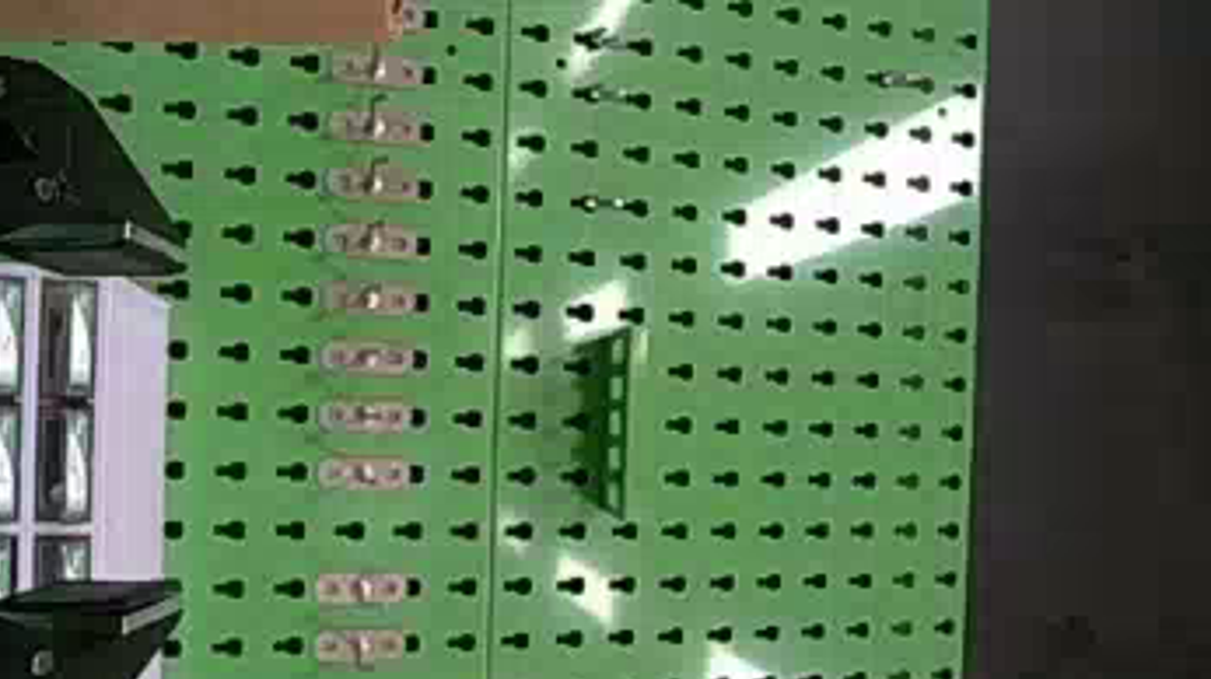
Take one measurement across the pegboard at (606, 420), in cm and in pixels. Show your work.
Actual span ≈ 84.0 cm
Opposite edges: (173, 420), (967, 420)
Span in the image = 967 − 173 = 794 px
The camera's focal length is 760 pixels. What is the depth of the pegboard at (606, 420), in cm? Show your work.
Distance from the camera = focal length × actual span / span in the image = 760 × 84.0 / 794 = 80.4 cm
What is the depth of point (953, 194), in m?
0.840
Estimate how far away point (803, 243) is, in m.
0.808
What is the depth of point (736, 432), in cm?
80.2
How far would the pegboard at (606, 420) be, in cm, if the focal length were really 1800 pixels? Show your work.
Distance from the camera = focal length × actual span / span in the image = 1800 × 84.0 / 794 = 190.4 cm
